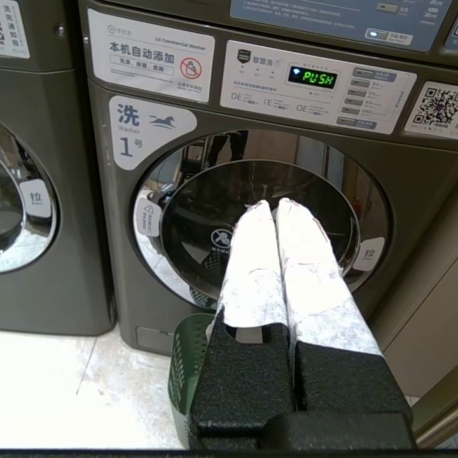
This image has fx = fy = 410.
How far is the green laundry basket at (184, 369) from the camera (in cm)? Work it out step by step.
True size ~ 27.6 cm
Edge pixels: (174, 422), (196, 314)
Apparent size = sqrt((196 - 174)**2 + (422 - 314)**2) = 110 px
Distance = focal length * true size / apparent size = 410 * 27.6 / 110 = 102.9 cm
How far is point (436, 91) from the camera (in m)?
0.615
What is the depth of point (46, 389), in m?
1.143
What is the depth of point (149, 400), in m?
1.160
